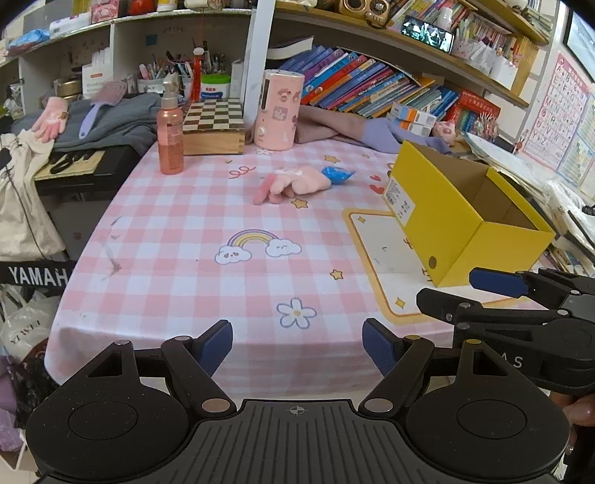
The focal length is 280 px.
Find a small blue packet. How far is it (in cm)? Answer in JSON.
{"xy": [336, 174], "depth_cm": 45.2}
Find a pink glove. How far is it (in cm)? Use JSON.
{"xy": [294, 182], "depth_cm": 38.8}
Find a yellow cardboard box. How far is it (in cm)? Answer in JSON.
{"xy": [457, 238], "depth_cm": 30.0}
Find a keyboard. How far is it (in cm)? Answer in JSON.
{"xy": [71, 164], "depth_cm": 37.8}
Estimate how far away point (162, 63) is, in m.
0.610
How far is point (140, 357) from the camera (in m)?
0.081
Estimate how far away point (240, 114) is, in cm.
54.1
